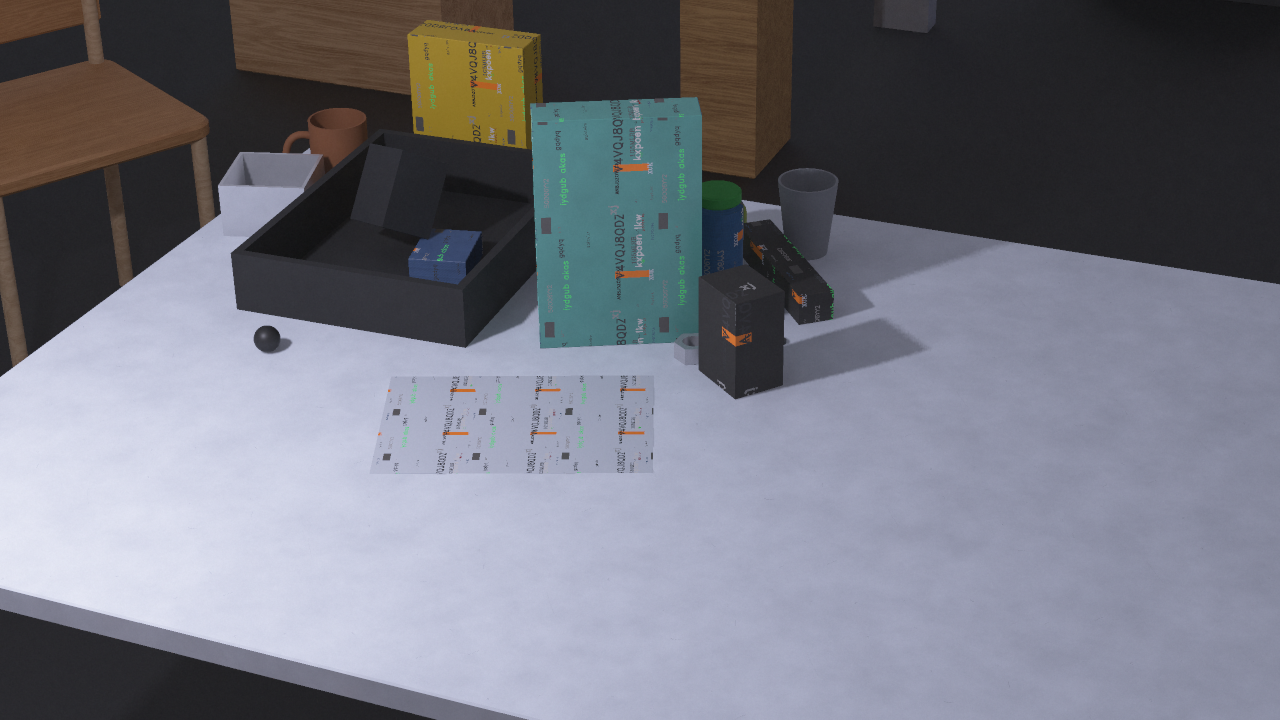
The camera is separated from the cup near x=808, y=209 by 2.7 m.
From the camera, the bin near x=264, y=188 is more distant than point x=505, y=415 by 0.4 m.
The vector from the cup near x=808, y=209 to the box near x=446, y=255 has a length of 0.4 m.
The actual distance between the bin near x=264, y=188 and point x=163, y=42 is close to 2.9 m.
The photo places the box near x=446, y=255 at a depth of 2.7 m.
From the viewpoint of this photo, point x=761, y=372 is 2.5 m away.
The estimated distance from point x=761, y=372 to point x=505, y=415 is 0.3 m.
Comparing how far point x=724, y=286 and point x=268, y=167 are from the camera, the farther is point x=268, y=167.
